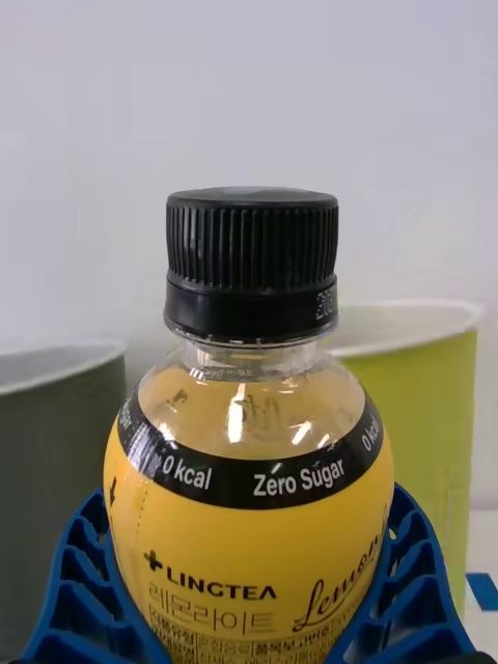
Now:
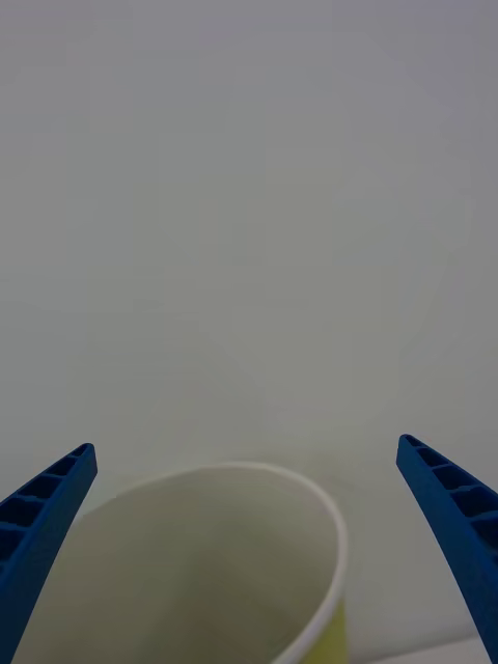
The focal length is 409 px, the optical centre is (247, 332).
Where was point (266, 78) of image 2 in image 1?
out of view
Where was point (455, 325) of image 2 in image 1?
out of view
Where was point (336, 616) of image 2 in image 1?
[472, 333]
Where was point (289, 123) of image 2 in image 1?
out of view
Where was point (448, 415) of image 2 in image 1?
out of view
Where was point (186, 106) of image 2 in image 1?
out of view
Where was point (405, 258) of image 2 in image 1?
out of view
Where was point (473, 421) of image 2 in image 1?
out of view
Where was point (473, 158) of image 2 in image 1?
out of view
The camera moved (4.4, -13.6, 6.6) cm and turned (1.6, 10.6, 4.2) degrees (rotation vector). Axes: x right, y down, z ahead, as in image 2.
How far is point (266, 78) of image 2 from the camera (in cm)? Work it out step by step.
In image 1: out of view, so can't triangulate
Depth: about 31.2 cm
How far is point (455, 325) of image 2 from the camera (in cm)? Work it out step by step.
In image 1: out of view, so can't triangulate
Depth: about 33.6 cm
